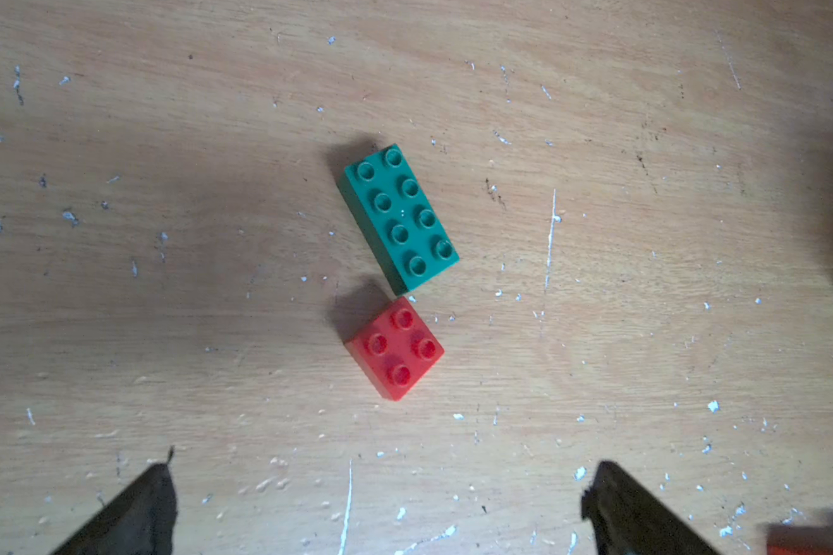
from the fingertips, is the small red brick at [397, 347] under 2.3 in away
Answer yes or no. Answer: no
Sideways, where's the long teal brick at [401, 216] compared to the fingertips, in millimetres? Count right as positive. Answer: 15
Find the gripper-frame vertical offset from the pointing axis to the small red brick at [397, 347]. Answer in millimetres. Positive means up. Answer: -40
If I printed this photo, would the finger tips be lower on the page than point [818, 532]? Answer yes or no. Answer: no
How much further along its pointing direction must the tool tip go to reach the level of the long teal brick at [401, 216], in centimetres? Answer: 12.9
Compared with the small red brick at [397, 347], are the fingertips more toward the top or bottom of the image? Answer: bottom
